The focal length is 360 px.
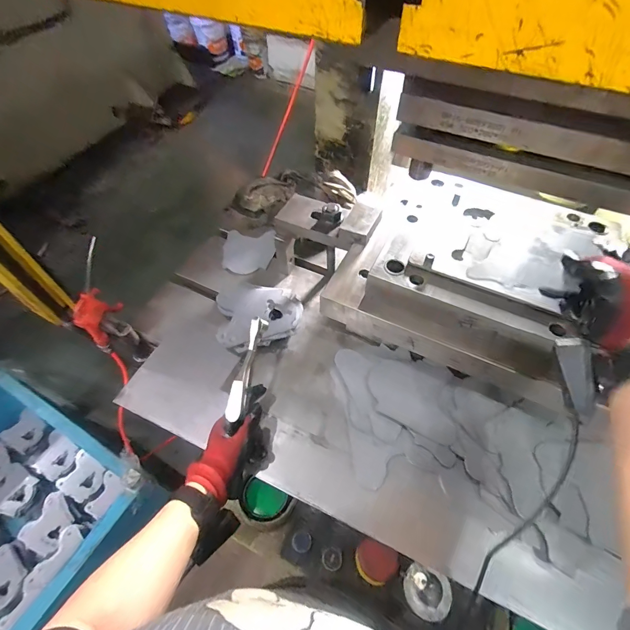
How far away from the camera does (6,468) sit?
1.22 meters

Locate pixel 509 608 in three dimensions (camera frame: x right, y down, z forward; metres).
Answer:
(0.256, 0.387, 0.471)

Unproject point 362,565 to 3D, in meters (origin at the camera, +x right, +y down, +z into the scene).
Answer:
(0.070, 0.371, 0.531)

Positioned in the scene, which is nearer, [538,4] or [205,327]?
[538,4]

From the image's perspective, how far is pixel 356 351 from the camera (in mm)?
639

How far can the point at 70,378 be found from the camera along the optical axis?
63.83 inches

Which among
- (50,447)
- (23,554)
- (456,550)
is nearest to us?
(456,550)

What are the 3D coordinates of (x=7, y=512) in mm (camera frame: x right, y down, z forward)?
(-1012, 649, 1176)

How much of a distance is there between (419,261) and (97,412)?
1526 millimetres

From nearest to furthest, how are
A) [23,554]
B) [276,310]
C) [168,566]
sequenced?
[168,566] → [276,310] → [23,554]

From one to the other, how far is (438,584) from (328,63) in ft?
3.17

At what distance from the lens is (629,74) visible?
0.567 feet

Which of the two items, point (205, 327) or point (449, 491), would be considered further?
point (205, 327)

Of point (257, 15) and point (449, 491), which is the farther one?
point (449, 491)

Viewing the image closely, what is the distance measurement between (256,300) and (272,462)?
0.29m

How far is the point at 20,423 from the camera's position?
131.4 centimetres

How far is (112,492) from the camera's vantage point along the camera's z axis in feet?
3.77

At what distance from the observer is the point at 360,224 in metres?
0.60

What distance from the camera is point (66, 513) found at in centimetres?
116.3

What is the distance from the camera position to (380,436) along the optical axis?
1.805 ft

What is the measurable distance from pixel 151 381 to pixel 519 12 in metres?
0.66

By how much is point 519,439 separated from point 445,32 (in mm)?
521

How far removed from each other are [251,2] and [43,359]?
1.82m
